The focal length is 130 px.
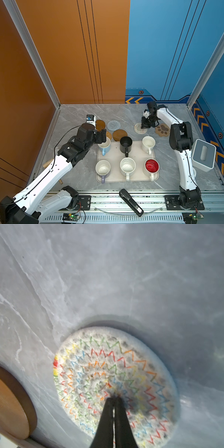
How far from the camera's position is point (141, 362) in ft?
0.26

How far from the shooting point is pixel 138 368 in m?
0.08

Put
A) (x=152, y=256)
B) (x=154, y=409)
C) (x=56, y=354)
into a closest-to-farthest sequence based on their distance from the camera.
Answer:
(x=152, y=256) → (x=154, y=409) → (x=56, y=354)

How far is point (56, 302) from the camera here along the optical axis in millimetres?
98

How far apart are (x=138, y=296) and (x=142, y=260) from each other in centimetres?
1.7

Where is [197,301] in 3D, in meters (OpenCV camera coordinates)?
(0.043, -0.016, 0.062)

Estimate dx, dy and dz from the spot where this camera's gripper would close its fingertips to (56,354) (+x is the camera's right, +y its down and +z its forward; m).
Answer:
(-0.047, -0.034, 0.010)

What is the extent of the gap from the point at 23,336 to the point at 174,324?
0.14 meters

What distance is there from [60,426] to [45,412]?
24 millimetres

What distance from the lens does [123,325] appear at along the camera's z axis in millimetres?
82

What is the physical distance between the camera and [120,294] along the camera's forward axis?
0.249 ft

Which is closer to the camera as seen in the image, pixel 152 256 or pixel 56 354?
pixel 152 256

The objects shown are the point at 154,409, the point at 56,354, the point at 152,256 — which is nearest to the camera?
the point at 152,256

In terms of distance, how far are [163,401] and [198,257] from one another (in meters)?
0.08

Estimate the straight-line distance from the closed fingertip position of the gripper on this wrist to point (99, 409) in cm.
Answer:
1.8

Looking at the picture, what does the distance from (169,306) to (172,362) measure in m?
0.03

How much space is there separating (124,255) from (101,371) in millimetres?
72

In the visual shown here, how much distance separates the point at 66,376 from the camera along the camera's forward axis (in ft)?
0.36

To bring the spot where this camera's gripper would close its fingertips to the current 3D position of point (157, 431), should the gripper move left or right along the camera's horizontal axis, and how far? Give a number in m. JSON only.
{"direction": "right", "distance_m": 0.030}

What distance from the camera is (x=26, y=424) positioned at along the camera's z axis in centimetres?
16.4

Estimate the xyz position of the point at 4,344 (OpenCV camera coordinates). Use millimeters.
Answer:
(-123, 9, 148)

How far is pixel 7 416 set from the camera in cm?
18.2

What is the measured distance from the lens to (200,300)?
0.06m

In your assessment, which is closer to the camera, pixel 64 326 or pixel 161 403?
pixel 161 403

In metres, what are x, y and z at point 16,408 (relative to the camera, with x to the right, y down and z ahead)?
(-0.119, 0.084, 0.162)

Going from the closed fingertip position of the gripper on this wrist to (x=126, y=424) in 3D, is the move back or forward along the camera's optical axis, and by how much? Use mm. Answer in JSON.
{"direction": "back", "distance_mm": 26}
